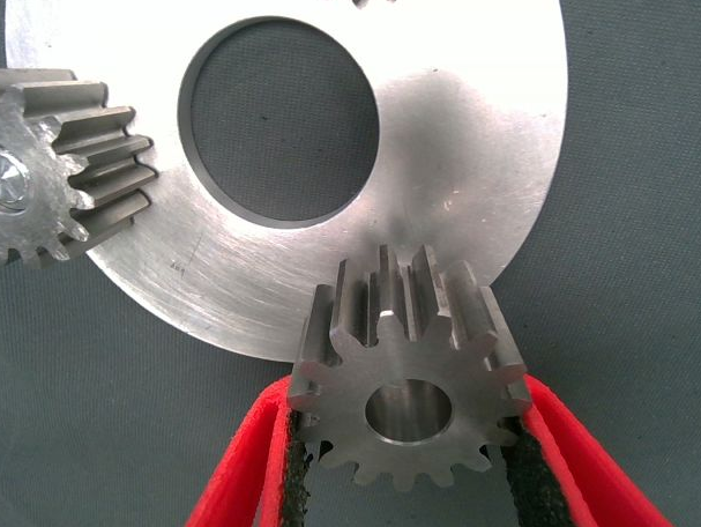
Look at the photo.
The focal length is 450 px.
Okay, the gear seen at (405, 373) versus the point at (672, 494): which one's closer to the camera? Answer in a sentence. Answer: Pretty sure it's the gear seen at (405, 373).
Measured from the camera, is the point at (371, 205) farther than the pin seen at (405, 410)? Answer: yes
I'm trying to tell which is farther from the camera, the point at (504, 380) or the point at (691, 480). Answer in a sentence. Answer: The point at (691, 480) is further away.
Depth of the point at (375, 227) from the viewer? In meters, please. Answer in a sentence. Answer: That's 0.12 m.
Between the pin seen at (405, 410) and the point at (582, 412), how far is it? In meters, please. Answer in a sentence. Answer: The distance is about 0.09 m.
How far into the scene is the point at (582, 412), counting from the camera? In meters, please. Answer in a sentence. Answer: I'd say 0.15 m.
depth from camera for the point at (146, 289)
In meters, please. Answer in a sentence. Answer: I'd say 0.13 m.
